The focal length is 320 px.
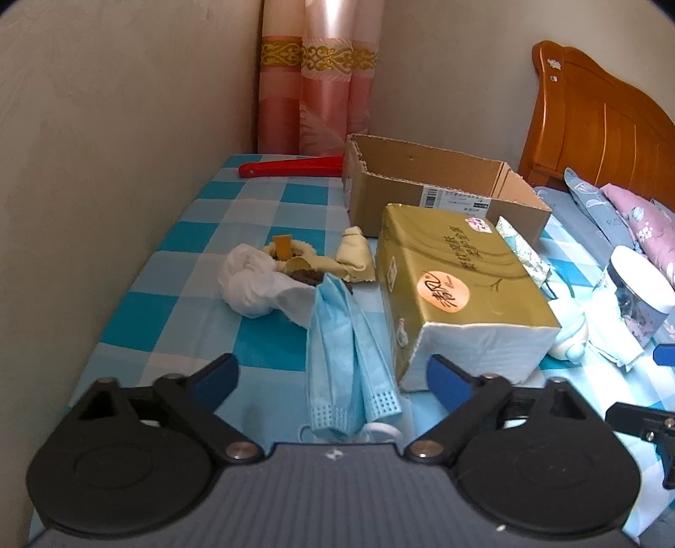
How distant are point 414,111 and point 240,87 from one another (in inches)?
31.08

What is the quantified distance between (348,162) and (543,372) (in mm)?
296

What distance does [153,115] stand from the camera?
0.729ft

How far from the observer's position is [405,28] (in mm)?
808

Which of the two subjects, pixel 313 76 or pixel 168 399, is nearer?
pixel 168 399

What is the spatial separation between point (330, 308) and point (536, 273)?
0.21 m

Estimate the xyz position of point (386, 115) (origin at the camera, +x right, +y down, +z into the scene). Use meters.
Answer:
(0.193, -0.619, 1.032)

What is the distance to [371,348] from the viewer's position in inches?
5.54

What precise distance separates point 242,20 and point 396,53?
73.6cm

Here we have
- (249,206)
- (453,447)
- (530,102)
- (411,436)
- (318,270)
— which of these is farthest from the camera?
(530,102)

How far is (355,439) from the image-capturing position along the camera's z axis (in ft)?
0.39

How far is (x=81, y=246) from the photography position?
0.16 metres

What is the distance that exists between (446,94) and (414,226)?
106.5 centimetres

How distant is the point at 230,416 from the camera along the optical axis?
0.16 m

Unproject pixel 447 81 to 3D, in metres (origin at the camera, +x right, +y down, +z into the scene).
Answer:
(0.419, -0.747, 0.930)

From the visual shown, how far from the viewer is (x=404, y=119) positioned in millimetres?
1039

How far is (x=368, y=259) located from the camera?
0.25 m

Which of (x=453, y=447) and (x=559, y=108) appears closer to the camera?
(x=453, y=447)

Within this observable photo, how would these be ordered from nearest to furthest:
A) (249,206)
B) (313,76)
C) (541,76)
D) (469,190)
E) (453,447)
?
(453,447)
(249,206)
(469,190)
(313,76)
(541,76)

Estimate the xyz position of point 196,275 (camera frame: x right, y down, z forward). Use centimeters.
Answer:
(-11.5, -0.7, 24.6)

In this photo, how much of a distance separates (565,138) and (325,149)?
984 millimetres

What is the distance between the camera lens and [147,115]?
0.696ft
